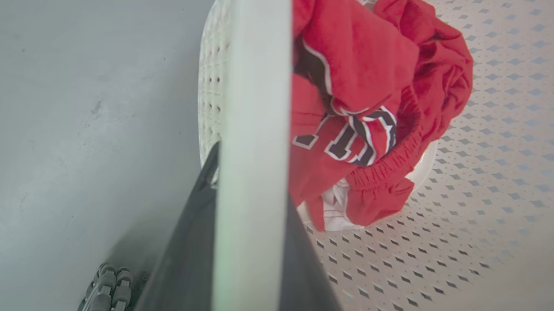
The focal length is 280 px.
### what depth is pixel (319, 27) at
Approximately 12 cm.

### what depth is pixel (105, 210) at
Approximately 37 cm.

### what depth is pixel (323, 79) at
Approximately 13 cm.

